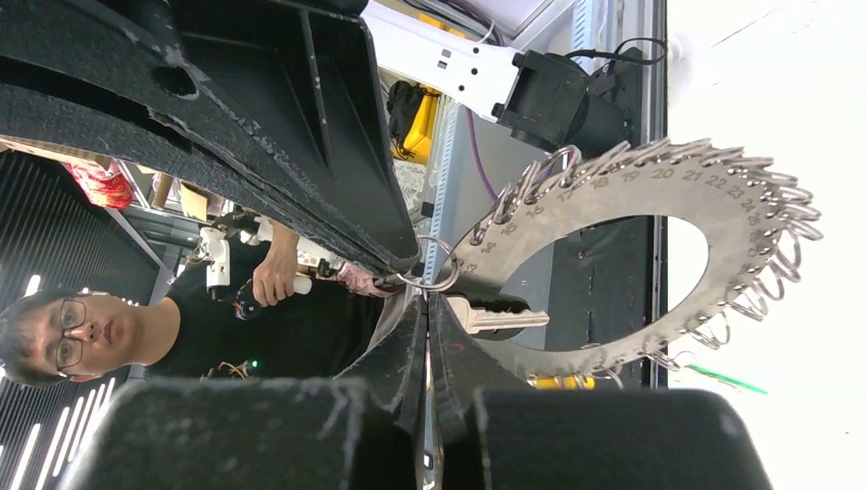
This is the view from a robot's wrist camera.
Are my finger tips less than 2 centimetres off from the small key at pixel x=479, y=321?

no

